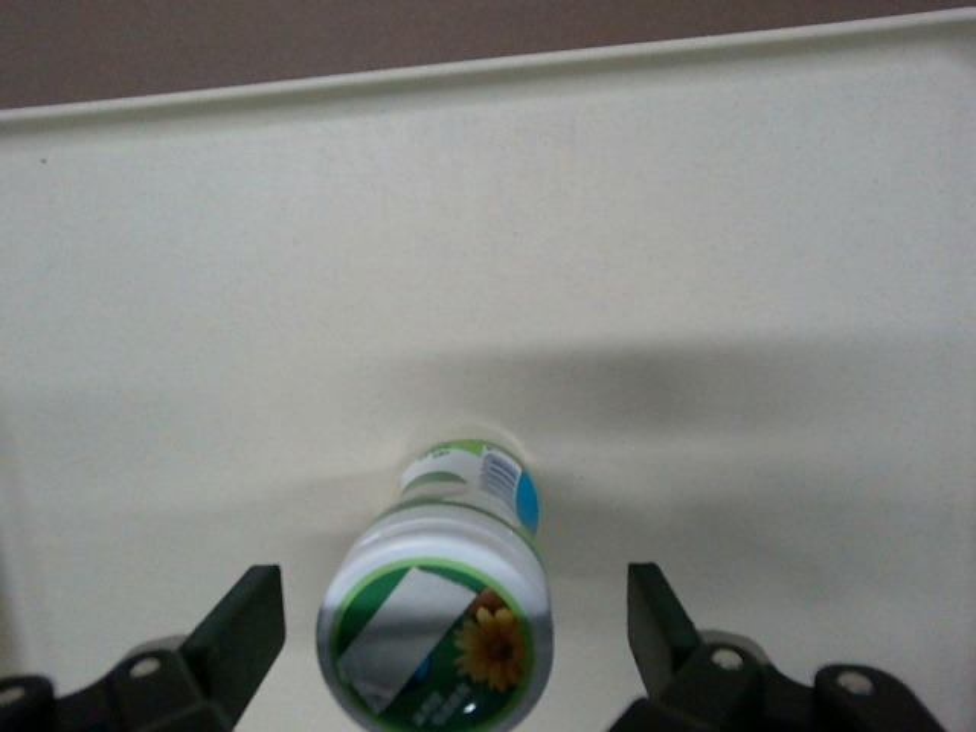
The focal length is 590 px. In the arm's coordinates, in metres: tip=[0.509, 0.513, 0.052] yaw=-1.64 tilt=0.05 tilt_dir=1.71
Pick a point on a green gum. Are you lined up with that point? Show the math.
Green gum: pixel (441, 618)
Where the gripper would land: (458, 568)
Offset right in the picture ≈ -0.001 m
Offset up in the picture ≈ 0.000 m
Picture right, in the arm's axes = (cos(yaw), sin(yaw)) = (cos(-1.64), sin(-1.64)) = (-0.069, -0.998)
Picture up, in the arm's axes = (-sin(yaw), cos(yaw)) = (0.998, -0.069)
Move = offset right · picture right + offset up · picture up = -0.001 · (-0.069, -0.998) + 0.000 · (0.998, -0.069) = (0.000, 0.001) m
New position = tip + move = (0.509, 0.513) + (0.000, 0.001) = (0.509, 0.514) m
Distance to move = √(0.000² + 0.001²) = 0.001 m
Lined up (within 0.02 m)? 0.001 < 0.02, so yes
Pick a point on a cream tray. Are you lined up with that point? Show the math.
Cream tray: pixel (612, 227)
Where the gripper would land: (458, 568)
Offset right in the picture ≈ 0.048 m
Offset up in the picture ≈ 0.092 m
Picture right, in the arm's axes = (cos(yaw), sin(yaw)) = (cos(-1.64), sin(-1.64)) = (-0.069, -0.998)
Picture up, in the arm's axes = (-sin(yaw), cos(yaw)) = (0.998, -0.069)
Move = offset right · picture right + offset up · picture up = 0.048 · (-0.069, -0.998) + 0.092 · (0.998, -0.069) = (0.089, -0.054) m
New position = tip + move = (0.509, 0.513) + (0.089, -0.054) = (0.598, 0.459) m
Distance to move = √(0.089² + (-0.054)²) = 0.104 m
Lined up (within 0.02 m)? 0.104 ≥ 0.02, so no
